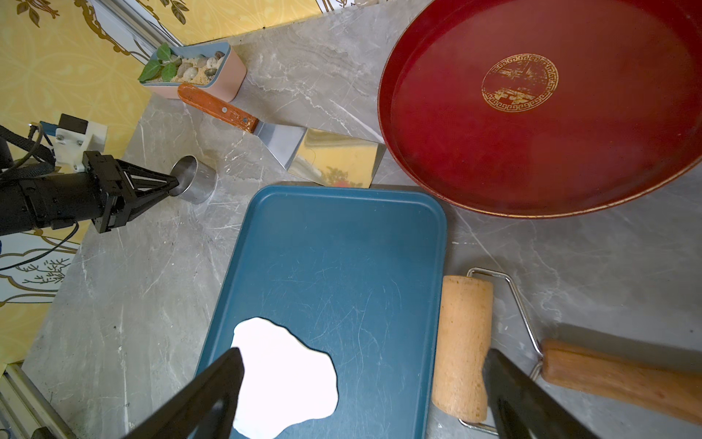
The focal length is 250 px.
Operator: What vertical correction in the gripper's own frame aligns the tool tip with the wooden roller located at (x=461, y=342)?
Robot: down by 2.9 in
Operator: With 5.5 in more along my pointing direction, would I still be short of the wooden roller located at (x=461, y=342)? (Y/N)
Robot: N
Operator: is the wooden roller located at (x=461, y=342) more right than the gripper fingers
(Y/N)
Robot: Y
